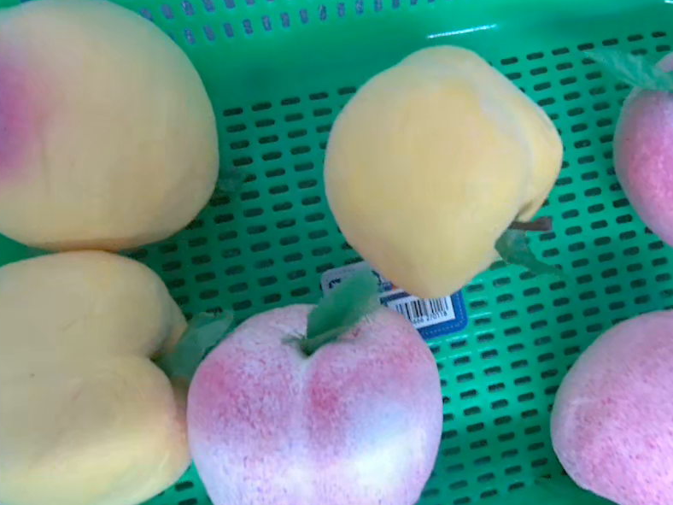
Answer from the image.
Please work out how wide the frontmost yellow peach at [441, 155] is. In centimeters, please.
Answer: Around 5.9 centimeters, I'd say.
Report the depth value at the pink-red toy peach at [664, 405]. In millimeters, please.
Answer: It's about 172 millimeters away.
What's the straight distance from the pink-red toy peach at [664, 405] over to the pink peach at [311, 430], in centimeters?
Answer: Approximately 10.4 centimeters.
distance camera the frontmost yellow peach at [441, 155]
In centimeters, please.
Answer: Depth: 16.5 centimeters.
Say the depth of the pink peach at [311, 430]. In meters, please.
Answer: Roughly 0.156 meters.
